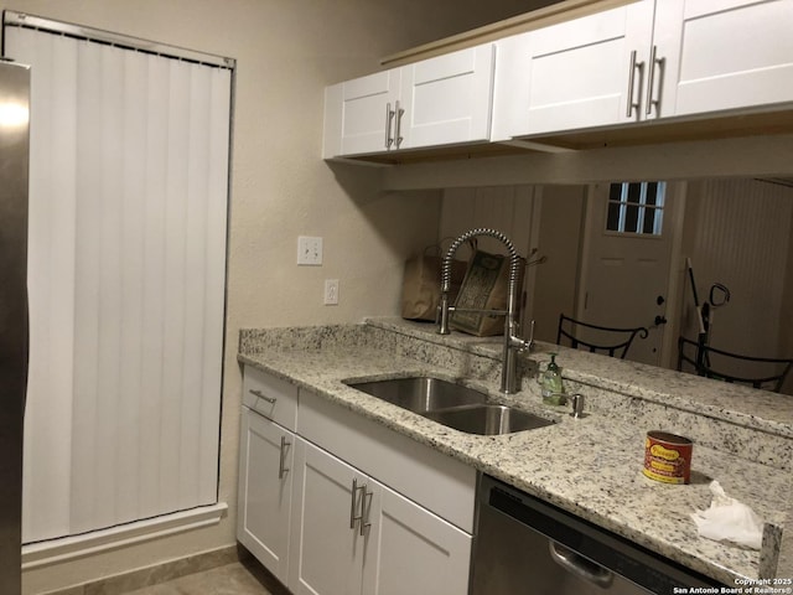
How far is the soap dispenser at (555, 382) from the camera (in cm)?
191.9
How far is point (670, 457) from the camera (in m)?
1.331
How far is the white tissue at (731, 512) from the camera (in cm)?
107.2
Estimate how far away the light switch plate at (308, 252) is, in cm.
261.3
